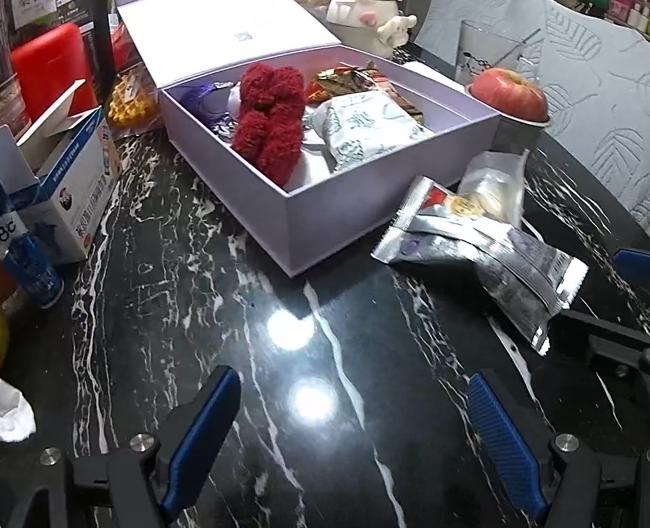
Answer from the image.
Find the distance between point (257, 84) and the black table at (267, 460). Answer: ~0.229 m
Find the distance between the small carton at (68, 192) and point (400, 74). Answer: ~0.322 m
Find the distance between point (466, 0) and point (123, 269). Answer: ~1.029 m
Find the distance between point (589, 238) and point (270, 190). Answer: ~0.266 m
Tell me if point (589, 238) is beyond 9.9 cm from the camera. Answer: Yes
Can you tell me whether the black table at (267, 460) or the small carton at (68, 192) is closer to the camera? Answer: The black table sits closer.
